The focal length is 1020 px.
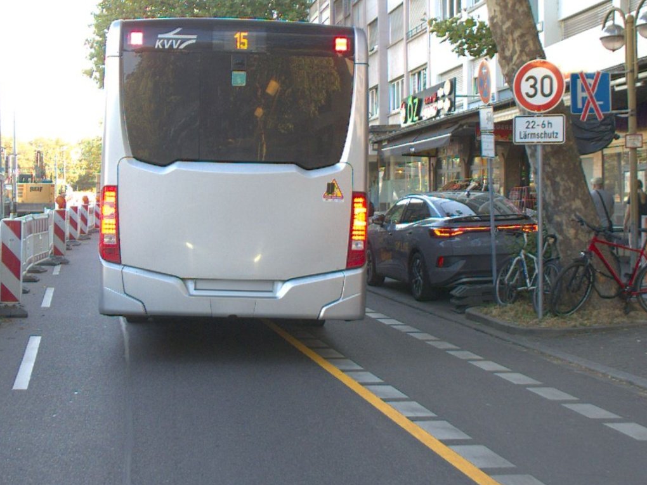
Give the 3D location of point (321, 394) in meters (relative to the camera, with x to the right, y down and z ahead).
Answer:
(-0.02, 1.17, 8.35)

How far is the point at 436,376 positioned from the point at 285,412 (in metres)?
2.07

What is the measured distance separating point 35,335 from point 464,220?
678 cm

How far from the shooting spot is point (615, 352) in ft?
35.2

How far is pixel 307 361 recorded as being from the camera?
1008 centimetres

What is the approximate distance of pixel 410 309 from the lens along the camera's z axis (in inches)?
587

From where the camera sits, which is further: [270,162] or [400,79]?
[400,79]

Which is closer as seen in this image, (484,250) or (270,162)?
(270,162)

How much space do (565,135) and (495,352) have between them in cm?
282

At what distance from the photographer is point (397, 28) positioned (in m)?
43.1

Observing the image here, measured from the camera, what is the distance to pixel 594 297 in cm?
1259

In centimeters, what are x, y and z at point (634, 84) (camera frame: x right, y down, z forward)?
(538, -262, 1816)

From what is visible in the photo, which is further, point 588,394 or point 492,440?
point 588,394

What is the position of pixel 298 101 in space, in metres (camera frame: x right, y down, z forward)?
(-0.23, -1.21, 9.22)

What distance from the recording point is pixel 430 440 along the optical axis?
681 centimetres

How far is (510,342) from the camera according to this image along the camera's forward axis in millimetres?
11790

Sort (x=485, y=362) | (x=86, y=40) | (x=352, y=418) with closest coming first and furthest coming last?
(x=352, y=418)
(x=485, y=362)
(x=86, y=40)

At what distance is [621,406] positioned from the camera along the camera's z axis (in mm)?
8239

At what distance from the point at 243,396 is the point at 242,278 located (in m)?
1.31

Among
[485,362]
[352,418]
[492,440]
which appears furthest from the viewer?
[485,362]

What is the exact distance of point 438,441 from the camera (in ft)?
22.4

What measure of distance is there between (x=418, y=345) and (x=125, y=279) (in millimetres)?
3642

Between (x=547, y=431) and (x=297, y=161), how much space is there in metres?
3.31
